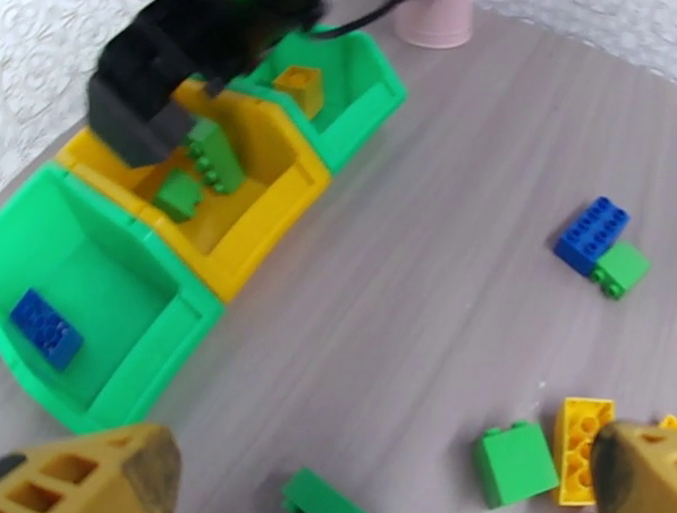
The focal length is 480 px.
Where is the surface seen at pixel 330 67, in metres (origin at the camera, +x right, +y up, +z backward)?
(-0.009, 0.170, -0.405)

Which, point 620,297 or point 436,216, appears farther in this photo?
point 436,216

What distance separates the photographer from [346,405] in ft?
0.887

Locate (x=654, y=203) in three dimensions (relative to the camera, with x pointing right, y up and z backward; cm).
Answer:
(27.5, 4.3, -34.2)

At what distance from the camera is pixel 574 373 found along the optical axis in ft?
0.876

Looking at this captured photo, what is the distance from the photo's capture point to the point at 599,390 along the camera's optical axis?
25.7 centimetres

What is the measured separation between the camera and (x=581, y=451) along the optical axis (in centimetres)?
22.4

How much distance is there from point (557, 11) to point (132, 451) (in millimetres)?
708

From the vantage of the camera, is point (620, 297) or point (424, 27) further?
point (424, 27)

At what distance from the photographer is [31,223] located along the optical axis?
301 millimetres

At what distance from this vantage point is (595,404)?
9.24 inches

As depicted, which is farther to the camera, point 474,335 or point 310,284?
point 310,284

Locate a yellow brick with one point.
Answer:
(296, 88)

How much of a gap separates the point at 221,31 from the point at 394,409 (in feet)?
0.741

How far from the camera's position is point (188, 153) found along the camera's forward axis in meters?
0.330

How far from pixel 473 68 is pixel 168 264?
1.244 feet

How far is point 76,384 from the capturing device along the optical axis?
0.279 m

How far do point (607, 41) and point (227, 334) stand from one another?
62.1 cm
